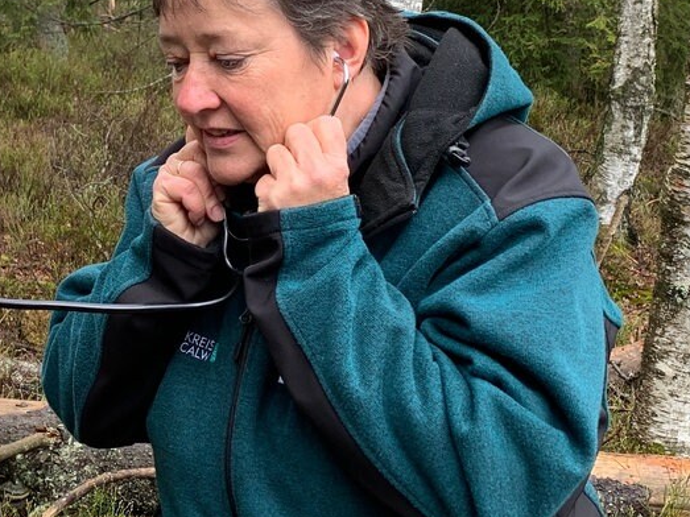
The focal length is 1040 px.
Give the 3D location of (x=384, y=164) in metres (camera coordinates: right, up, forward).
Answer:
(0.05, 0.13, 1.48)

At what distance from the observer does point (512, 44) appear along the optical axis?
11.3 metres

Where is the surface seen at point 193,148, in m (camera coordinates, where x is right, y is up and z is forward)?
(-0.24, 0.17, 1.60)

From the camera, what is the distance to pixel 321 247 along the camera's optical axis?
1343 millimetres

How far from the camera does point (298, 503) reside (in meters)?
1.47

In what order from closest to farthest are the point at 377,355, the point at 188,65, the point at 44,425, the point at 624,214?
the point at 377,355 → the point at 188,65 → the point at 44,425 → the point at 624,214

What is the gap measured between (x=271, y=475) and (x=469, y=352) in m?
0.35

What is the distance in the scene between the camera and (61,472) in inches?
155

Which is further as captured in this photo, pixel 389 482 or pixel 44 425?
pixel 44 425

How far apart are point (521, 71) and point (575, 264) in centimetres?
1023

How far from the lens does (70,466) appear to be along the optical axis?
3961 mm

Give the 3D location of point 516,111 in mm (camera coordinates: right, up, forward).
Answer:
(247, 218, 1596)

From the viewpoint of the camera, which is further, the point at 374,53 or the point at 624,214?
the point at 624,214

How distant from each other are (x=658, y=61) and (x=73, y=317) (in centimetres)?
1113

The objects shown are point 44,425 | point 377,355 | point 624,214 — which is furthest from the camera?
point 624,214

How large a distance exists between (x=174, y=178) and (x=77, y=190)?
278 inches

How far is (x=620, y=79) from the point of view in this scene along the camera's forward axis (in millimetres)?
9366

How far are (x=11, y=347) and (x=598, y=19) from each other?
6.47 m

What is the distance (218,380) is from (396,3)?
2733 mm

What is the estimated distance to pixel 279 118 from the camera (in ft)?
4.90

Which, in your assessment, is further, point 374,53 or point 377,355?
point 374,53

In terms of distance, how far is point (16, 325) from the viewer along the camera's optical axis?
579 cm

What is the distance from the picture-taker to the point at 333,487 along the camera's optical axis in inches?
56.9
